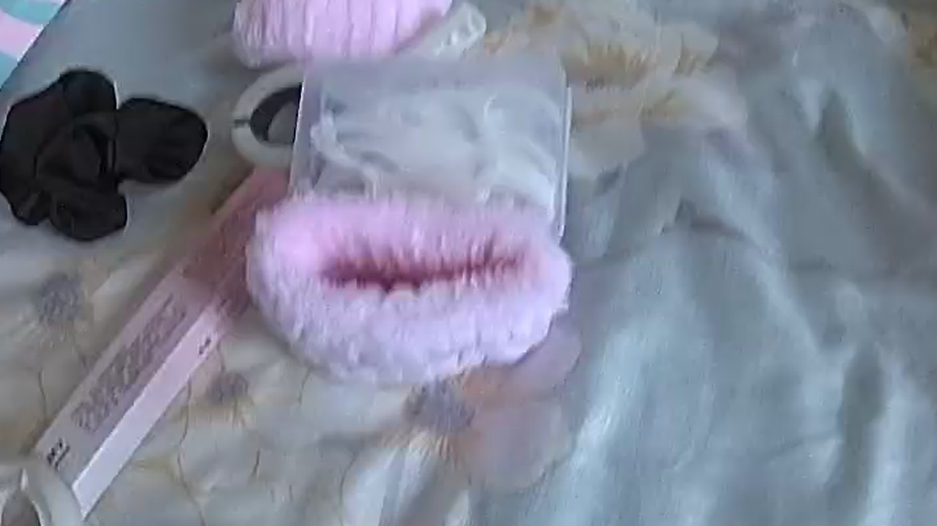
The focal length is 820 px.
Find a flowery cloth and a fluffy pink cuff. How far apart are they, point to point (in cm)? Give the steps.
Flowery cloth: pixel (827, 351), depth ≈ 20.6 cm
Fluffy pink cuff: pixel (392, 292), depth ≈ 18.6 cm
Difference in the image plane ≈ 11.7 cm
Depth difference = 20.6 − 18.6 = 2.0 cm
Total distance = √(difference in the image plane² + depth difference²) = √(11.7² + 2.0²) = 11.9 cm
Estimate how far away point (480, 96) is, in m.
0.22
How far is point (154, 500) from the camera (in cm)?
21.5
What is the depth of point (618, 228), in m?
0.23
